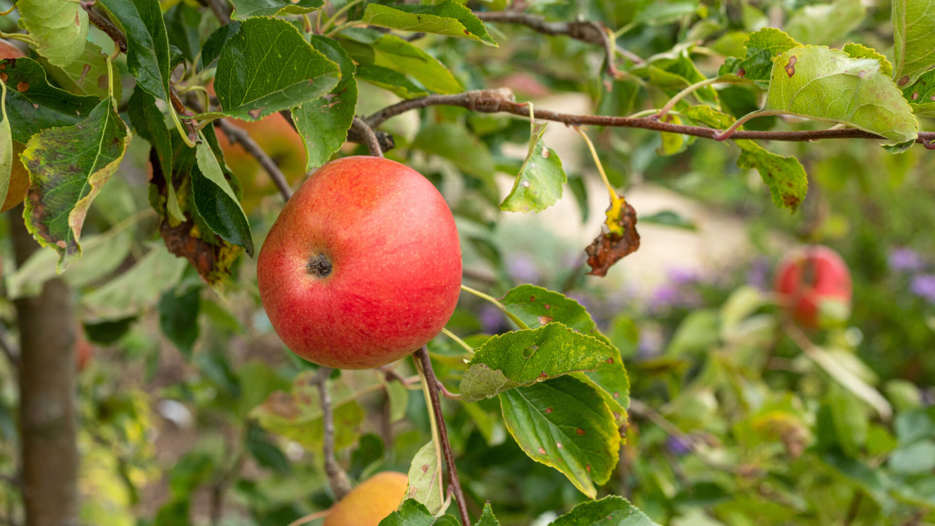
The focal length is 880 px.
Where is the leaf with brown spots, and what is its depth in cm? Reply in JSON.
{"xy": [70, 175], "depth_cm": 28.2}
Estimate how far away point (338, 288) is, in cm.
30.1
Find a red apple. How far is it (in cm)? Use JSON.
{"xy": [361, 265], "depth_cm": 30.0}
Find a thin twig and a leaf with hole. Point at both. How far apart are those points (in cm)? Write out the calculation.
Thin twig: pixel (442, 433), depth ~ 33.2 cm
Leaf with hole: pixel (537, 178), depth ~ 32.8 cm
Offset across the image ~ 10.2 cm
Depth offset = 33.2 - 32.8 = 0.4 cm
Distance = sqrt(offset across the image**2 + depth offset**2) = sqrt(10.2**2 + 0.4**2) = 10.2 cm
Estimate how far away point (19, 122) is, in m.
0.302
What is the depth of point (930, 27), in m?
0.285
